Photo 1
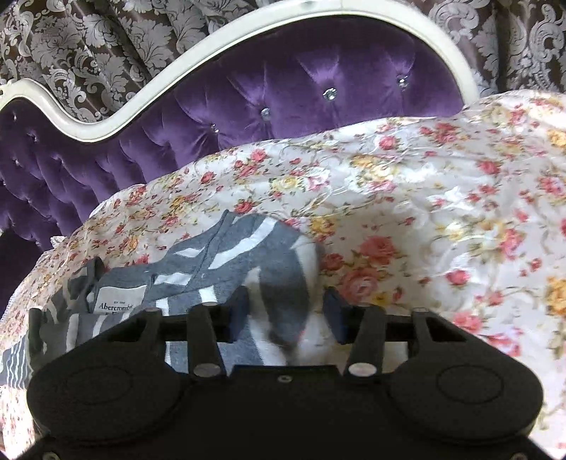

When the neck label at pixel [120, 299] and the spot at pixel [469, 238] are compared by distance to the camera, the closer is the spot at pixel [469, 238].
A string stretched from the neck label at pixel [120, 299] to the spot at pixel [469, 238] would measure 30 centimeters.
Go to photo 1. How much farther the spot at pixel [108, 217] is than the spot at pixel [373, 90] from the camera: 13 centimeters.
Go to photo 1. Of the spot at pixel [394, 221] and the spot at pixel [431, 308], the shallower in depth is the spot at pixel [431, 308].
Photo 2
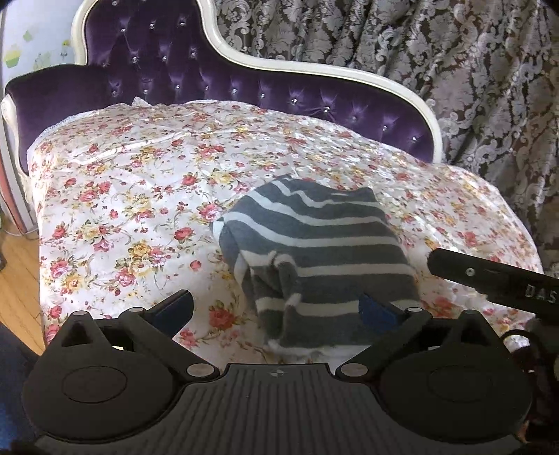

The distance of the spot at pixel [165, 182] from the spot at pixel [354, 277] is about 28 centimeters.
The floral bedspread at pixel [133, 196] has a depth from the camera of 32 centimeters.
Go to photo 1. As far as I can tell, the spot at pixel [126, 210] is 40 centimeters from the camera.
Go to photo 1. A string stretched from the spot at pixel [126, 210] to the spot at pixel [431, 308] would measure 45 centimeters.
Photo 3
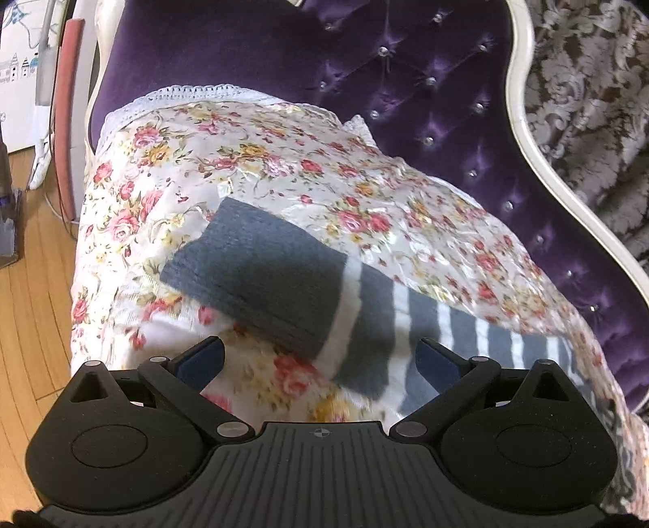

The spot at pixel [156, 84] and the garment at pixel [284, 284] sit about 28 centimeters from each other.
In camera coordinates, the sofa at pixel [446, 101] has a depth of 43 centimeters.
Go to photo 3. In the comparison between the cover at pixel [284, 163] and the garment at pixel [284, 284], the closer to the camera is the garment.
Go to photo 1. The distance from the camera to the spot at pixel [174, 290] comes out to 20 centimeters.
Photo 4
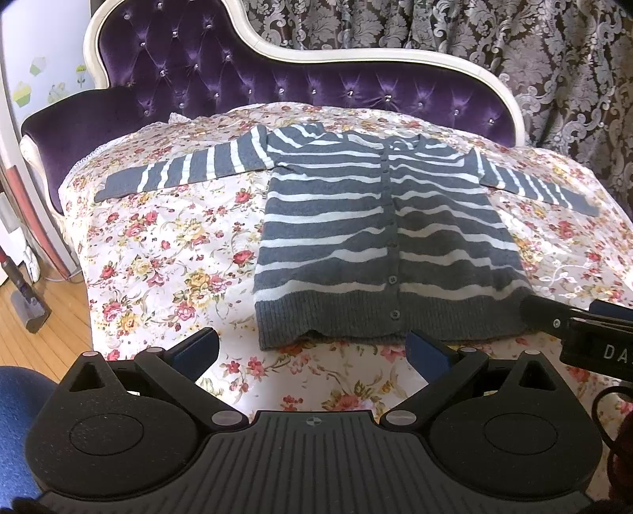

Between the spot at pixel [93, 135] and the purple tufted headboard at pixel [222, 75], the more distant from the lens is the purple tufted headboard at pixel [222, 75].
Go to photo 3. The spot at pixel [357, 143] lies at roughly 40 centimeters from the camera.
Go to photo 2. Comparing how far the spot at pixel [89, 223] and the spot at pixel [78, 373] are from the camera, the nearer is the spot at pixel [78, 373].
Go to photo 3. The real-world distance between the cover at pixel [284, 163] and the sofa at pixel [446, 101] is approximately 37 centimeters.
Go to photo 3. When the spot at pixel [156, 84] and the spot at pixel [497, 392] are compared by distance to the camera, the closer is the spot at pixel [497, 392].
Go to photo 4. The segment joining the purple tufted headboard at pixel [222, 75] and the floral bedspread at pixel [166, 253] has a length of 62 centimeters.
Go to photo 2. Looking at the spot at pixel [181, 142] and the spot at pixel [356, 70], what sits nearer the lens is the spot at pixel [181, 142].
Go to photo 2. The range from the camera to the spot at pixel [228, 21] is 59 centimeters.
